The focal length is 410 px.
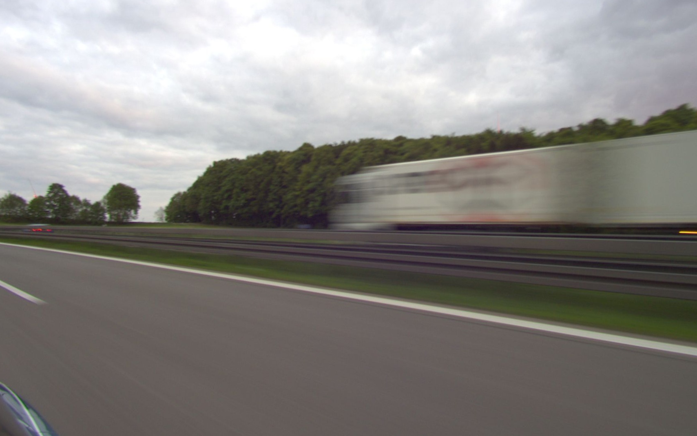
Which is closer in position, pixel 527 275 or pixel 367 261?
pixel 527 275

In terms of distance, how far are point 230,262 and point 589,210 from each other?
12.0 m

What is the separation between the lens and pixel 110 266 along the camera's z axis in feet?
43.0

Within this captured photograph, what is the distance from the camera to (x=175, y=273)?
11263mm

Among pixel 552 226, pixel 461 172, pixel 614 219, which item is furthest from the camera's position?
pixel 461 172

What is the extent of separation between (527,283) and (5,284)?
1150cm

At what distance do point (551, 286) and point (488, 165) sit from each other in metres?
9.78

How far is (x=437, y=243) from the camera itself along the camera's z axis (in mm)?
7682

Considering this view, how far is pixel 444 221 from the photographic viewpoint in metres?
16.6

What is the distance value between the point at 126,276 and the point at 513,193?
1274 centimetres

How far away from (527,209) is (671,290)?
9.66 meters

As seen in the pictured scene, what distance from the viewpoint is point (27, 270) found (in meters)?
12.4

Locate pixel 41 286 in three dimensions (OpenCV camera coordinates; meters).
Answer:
(-6.93, 1.51, 9.27)

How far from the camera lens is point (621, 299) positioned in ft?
20.6

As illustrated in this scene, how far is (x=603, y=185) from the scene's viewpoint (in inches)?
509

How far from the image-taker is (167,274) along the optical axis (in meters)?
11.0

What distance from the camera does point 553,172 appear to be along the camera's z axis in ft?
45.6

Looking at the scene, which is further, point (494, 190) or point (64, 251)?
point (64, 251)

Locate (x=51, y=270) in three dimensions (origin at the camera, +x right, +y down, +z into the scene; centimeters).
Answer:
(-899, 153, 1242)

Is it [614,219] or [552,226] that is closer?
[614,219]

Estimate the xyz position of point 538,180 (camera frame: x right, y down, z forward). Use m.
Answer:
(6.67, -1.27, 14.18)

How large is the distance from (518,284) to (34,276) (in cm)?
1213

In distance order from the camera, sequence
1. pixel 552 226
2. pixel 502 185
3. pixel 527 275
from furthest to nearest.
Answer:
1. pixel 502 185
2. pixel 552 226
3. pixel 527 275
